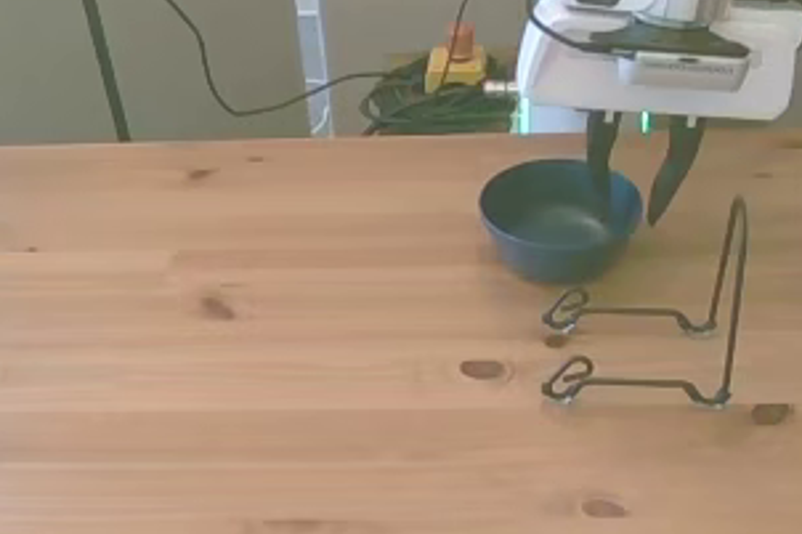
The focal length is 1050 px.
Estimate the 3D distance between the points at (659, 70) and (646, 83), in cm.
1.3
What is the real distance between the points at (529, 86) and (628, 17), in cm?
8.3
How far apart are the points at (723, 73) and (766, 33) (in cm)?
3.9
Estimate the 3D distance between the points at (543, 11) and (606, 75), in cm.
6.6
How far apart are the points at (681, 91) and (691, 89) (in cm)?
0.8
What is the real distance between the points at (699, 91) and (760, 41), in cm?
5.4
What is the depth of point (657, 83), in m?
0.75
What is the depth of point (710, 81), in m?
0.75
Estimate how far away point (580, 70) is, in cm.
74.0
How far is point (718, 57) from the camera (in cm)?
74.1
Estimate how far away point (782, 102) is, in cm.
75.6
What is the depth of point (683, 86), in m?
0.75
